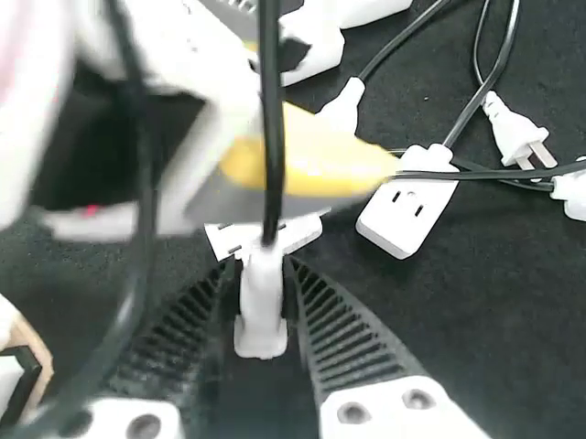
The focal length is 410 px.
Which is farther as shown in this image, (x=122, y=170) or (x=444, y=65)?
(x=444, y=65)

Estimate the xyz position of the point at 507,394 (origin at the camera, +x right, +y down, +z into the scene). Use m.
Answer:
(0.089, 0.076, 0.179)

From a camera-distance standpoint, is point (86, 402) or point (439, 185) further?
point (439, 185)

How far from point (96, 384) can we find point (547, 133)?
8.32 inches

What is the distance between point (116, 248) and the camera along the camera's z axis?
0.650ft

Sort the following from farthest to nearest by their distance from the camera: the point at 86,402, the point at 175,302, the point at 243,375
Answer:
1. the point at 243,375
2. the point at 175,302
3. the point at 86,402

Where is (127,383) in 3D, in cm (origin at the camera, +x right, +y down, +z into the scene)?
(-3.4, 3.2, 8.1)

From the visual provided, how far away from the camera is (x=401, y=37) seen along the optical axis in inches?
8.85

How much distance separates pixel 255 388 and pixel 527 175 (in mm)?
161

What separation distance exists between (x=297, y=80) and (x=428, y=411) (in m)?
0.184

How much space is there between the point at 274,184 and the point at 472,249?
14.1cm

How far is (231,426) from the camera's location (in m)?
0.176

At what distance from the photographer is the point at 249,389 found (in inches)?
7.06

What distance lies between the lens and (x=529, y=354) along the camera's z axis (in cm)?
18.4

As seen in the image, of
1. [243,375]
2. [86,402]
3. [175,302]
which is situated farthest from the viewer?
[243,375]

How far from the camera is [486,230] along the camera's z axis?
19.9 cm

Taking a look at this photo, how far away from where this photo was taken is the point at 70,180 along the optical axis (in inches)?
3.00

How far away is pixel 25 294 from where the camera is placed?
0.192 m

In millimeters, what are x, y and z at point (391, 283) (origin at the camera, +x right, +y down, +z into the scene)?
(42, 30, 192)

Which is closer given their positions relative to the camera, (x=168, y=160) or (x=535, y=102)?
(x=168, y=160)

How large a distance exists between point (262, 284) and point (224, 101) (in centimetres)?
5.6

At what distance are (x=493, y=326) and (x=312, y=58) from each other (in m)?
0.157

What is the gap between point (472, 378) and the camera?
0.593ft
